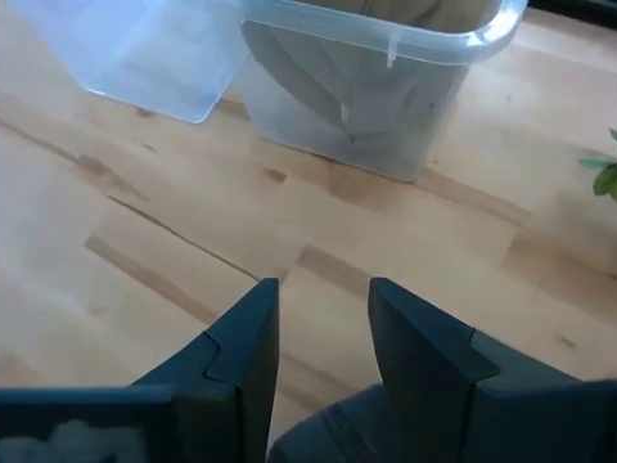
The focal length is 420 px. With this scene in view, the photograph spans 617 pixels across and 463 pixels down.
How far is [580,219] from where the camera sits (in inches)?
12.20

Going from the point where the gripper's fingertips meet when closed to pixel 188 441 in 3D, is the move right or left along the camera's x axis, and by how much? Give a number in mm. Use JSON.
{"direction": "left", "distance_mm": 17}

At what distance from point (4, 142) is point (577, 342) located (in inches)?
19.32

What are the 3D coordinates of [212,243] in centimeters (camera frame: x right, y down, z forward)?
(-7.3, 0.9, 31.8)

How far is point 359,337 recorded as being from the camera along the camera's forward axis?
28.2cm

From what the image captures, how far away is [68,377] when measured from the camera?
11.04 inches

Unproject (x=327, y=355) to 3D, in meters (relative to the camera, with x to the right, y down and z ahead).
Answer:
(0.012, 0.082, 0.278)

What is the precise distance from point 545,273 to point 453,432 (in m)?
0.266

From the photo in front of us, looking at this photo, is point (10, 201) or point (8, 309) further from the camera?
point (10, 201)

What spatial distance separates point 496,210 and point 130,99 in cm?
33.3

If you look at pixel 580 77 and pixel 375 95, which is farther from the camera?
pixel 580 77

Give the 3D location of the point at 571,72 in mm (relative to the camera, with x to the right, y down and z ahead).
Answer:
(230, -139, 373)

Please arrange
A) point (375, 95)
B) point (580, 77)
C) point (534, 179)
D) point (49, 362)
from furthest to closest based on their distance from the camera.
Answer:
point (580, 77) > point (534, 179) > point (49, 362) > point (375, 95)

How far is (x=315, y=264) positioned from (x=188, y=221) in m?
0.107

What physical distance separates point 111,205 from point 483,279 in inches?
11.52

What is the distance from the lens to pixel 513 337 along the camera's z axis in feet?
0.904

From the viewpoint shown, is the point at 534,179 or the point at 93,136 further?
the point at 93,136

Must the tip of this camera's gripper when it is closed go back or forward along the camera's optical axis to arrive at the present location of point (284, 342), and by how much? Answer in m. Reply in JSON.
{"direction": "forward", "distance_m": 0.174}

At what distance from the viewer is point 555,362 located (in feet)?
0.875

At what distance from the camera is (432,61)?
0.196 meters

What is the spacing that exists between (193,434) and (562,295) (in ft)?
1.014

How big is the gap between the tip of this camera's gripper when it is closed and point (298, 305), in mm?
188

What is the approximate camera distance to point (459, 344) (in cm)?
7.3

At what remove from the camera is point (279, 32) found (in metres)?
0.223

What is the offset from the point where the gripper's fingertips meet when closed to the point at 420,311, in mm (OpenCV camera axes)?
(16, -2, -23)

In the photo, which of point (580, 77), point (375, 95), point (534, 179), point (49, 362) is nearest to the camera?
point (375, 95)

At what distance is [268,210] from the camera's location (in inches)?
12.90
